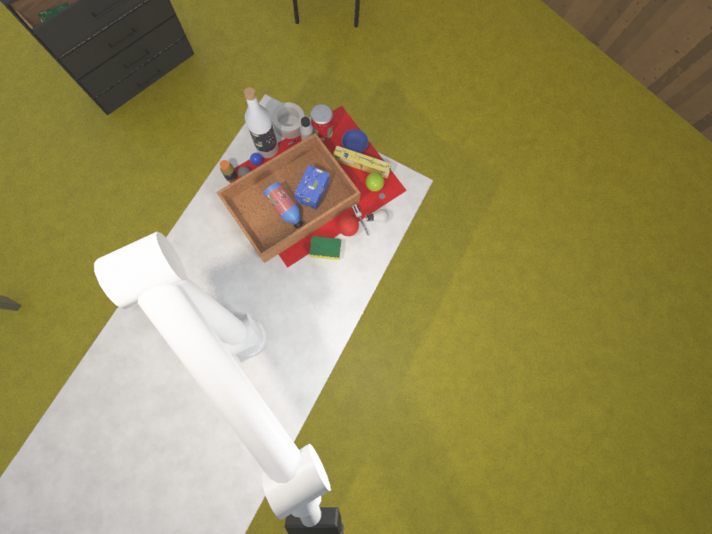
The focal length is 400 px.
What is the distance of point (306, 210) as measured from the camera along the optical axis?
1345 millimetres

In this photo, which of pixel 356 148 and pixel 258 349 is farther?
pixel 356 148

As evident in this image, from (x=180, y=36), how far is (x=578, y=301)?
2735 millimetres

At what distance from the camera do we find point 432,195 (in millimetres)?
2349

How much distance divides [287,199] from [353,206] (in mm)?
220

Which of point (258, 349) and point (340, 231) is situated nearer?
point (258, 349)

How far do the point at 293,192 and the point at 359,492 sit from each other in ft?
4.98

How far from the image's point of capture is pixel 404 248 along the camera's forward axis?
7.435 ft

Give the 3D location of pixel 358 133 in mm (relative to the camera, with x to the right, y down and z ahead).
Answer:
(8, -470, 1408)

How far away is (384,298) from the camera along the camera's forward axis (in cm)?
219.5

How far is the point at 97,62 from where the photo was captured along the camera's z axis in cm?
206.6

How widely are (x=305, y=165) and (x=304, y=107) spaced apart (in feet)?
4.05

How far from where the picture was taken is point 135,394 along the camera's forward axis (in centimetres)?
119.1

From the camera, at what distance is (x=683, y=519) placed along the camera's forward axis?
6.625 feet

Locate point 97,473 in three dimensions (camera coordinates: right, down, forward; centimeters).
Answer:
(-73.9, 59.1, 113.9)

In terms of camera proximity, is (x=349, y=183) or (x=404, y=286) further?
(x=404, y=286)

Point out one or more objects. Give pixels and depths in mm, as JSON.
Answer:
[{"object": "box", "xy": [311, 187], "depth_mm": 1295}, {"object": "bottle", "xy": [305, 128], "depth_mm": 1304}, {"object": "bowl", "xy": [355, 141], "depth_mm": 1412}]

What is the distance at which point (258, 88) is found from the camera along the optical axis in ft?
8.04
